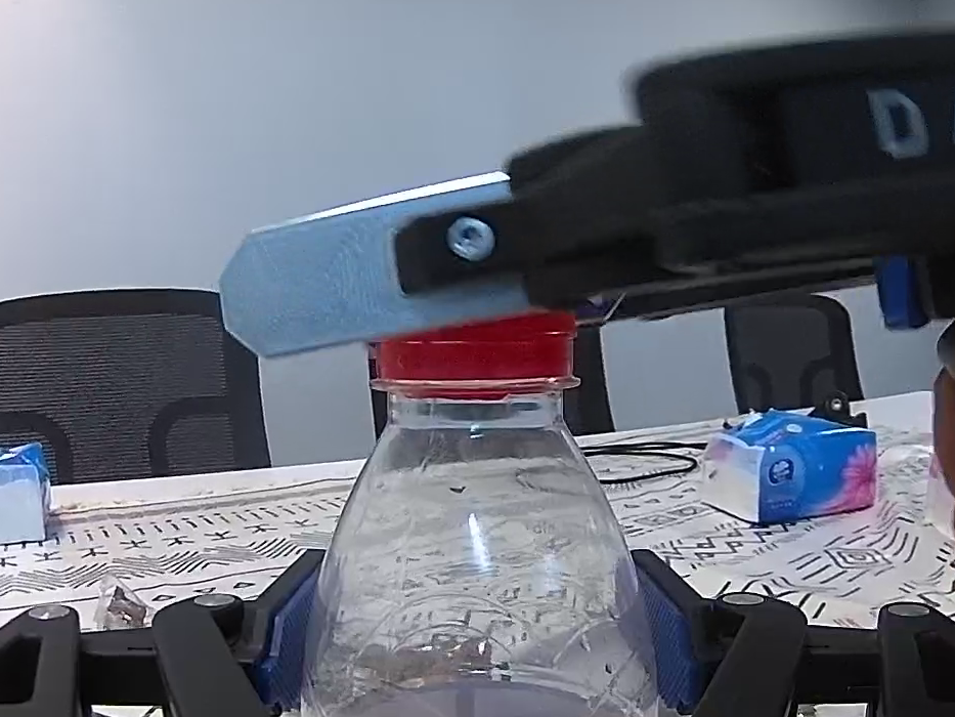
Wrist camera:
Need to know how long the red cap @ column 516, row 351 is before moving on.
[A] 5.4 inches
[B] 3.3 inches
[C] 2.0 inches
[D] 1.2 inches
[D] 1.2 inches
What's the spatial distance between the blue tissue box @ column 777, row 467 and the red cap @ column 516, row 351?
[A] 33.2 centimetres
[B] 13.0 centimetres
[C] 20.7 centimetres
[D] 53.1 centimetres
[D] 53.1 centimetres
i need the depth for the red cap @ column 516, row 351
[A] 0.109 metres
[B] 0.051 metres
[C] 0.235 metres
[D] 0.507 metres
[A] 0.109 metres
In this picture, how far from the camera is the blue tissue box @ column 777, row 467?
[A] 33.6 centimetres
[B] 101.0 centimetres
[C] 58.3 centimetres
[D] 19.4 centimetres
[C] 58.3 centimetres
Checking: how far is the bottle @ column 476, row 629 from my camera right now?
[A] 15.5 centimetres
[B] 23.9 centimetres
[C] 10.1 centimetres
[C] 10.1 centimetres
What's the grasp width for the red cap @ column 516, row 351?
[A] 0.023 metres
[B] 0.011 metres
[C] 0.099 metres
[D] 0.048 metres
[B] 0.011 metres
